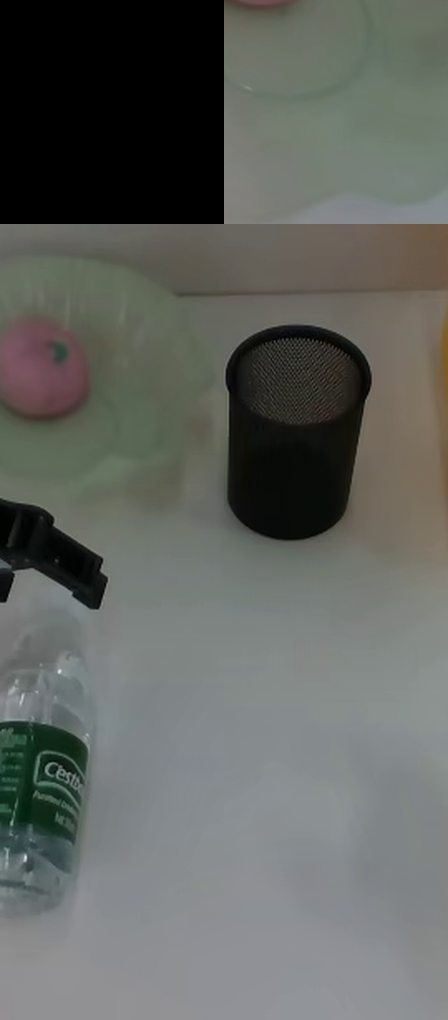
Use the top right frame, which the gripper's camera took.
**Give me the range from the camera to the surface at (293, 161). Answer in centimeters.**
approximately 23.1 cm

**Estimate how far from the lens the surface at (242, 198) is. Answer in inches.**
approximately 8.6 in

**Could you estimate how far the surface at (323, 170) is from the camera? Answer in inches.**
approximately 9.2 in

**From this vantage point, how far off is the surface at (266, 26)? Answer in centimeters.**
approximately 24.7 cm

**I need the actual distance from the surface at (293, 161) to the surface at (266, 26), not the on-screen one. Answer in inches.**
approximately 2.7 in

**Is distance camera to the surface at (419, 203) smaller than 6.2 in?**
no

